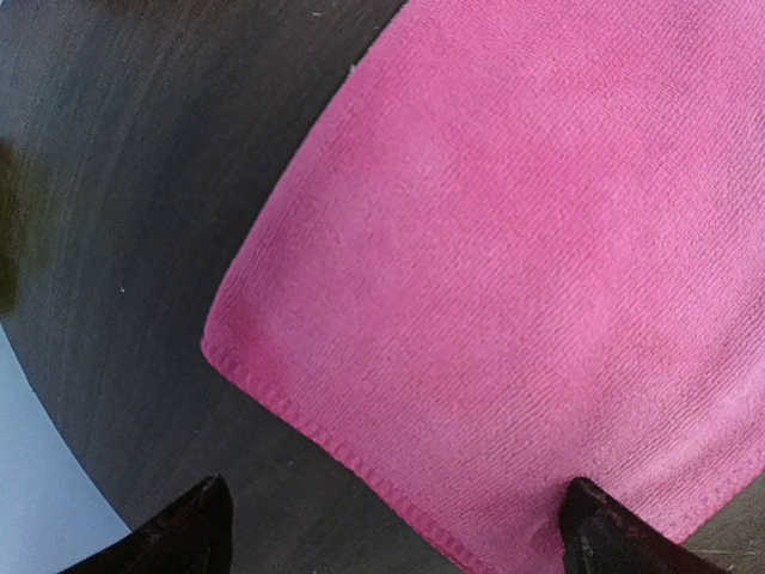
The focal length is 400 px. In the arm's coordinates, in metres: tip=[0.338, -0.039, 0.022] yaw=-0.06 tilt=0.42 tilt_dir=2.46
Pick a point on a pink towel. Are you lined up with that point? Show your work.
Pink towel: pixel (493, 289)
Spot straight below the gripper: (414, 478)
Gap right in the image ≈ 0.018 m
Gap up in the image ≈ 0.054 m
Image right, in the arm's axes = (cos(yaw), sin(yaw)) = (cos(-0.06), sin(-0.06)) = (0.998, -0.060)
Image up, in the arm's axes = (-sin(yaw), cos(yaw)) = (0.060, 0.998)
Move = gap right · image right + gap up · image up = 0.018 · (0.998, -0.060) + 0.054 · (0.060, 0.998) = (0.021, 0.053) m
New position = tip + move = (0.338, -0.039) + (0.021, 0.053) = (0.359, 0.014) m
Distance to move = √(0.021² + 0.053²) = 0.057 m
Lined up (within 0.02 m)? 0.057 ≥ 0.02, so no
